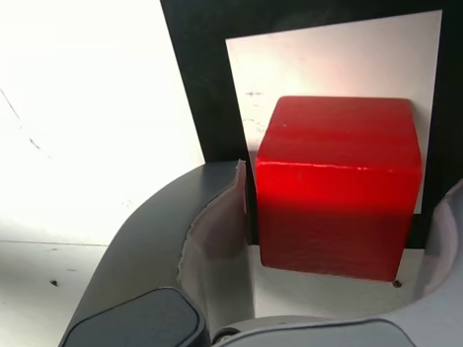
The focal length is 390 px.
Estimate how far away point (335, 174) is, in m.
0.10
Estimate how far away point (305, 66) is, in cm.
11.9
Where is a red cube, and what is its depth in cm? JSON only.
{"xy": [339, 160], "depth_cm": 9.6}
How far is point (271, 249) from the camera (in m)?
0.12
